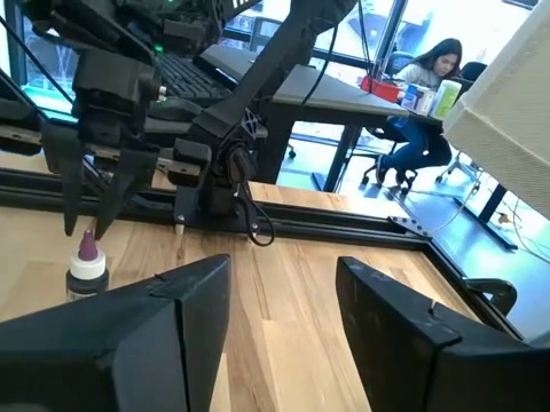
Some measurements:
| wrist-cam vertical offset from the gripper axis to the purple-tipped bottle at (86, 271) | Down by 99 mm. |
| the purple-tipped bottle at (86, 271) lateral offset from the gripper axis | Left by 146 mm. |
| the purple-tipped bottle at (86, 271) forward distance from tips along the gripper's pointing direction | 166 mm. |
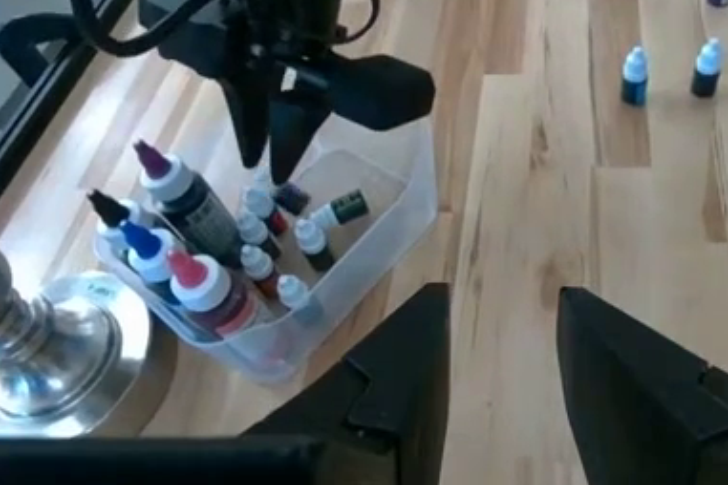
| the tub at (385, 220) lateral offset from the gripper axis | Left by 59 mm. |
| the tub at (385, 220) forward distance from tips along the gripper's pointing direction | 284 mm. |
